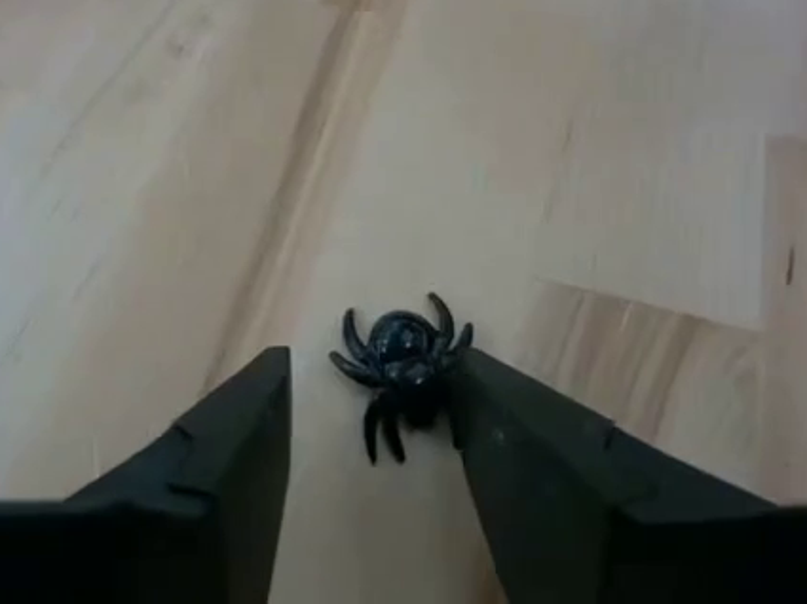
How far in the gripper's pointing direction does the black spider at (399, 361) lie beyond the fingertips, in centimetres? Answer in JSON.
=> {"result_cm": 0.8}
